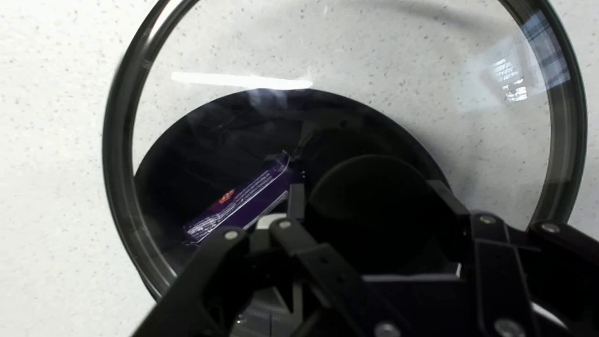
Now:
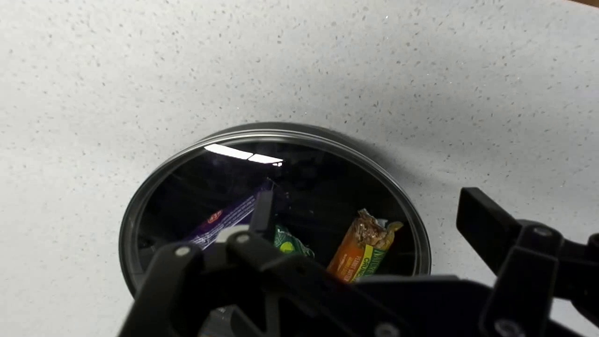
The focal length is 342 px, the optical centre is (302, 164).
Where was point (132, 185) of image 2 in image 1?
hidden
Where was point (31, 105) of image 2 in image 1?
[51, 81]
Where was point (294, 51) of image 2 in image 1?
[318, 23]
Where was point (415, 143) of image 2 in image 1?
[445, 124]
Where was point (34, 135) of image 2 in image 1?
[52, 114]
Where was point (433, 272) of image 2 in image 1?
hidden
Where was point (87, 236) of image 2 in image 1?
[98, 224]
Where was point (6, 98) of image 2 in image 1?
[28, 75]
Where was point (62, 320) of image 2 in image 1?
[67, 319]
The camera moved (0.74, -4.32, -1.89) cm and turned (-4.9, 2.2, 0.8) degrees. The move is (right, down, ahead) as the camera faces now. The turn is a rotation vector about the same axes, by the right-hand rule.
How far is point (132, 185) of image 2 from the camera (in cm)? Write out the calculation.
In image 1: hidden, so can't triangulate
Estimated depth: about 34.8 cm
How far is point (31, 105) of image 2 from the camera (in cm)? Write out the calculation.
In image 1: (51, 81)
Lens distortion: small
With the camera's turn undone = (51, 81) rotated by (4.9, -2.2, -0.8) degrees = (22, 50)
Disparity in y = 50 - 105 = -55 px
Pixels from centre = 50 - 164 = -114 px
Depth = (focal length * move down - pixels from centre * move ahead) / disparity = (342 * (-4.32) - (-114) * (-1.89)) / (-55) = (-1477.44 - 215.46) / (-55) = -1692.9 / (-55) = 30.8 cm
